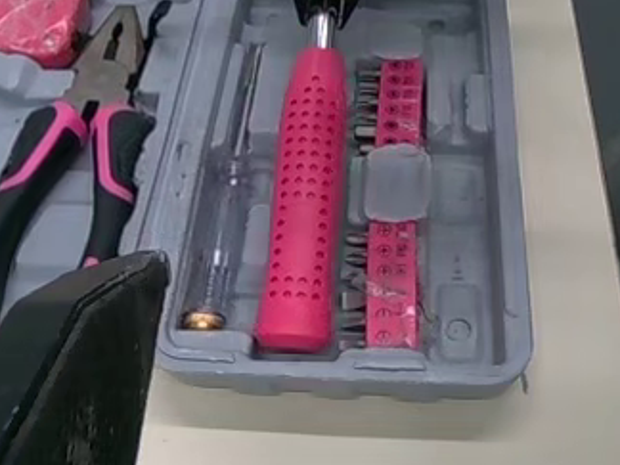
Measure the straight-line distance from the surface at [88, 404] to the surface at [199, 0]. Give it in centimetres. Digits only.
27.3
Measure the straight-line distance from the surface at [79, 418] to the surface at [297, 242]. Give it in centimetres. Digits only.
17.8
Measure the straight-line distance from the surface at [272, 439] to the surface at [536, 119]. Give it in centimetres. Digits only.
15.8
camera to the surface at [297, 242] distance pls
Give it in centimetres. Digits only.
24.8
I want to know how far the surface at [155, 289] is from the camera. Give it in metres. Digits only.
0.098
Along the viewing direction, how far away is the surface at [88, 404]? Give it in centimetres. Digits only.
7.4
